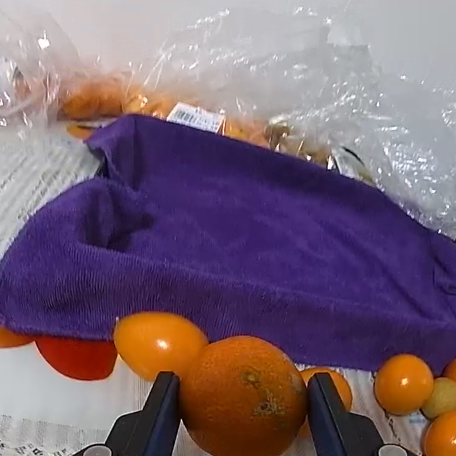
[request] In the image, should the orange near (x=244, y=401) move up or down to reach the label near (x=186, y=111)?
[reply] up
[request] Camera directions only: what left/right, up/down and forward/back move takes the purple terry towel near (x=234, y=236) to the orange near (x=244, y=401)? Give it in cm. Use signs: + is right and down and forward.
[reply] 0.7, 6.6, -16.2
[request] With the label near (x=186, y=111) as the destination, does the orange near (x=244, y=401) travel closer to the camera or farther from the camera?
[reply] farther
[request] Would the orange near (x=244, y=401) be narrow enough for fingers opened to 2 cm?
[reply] no
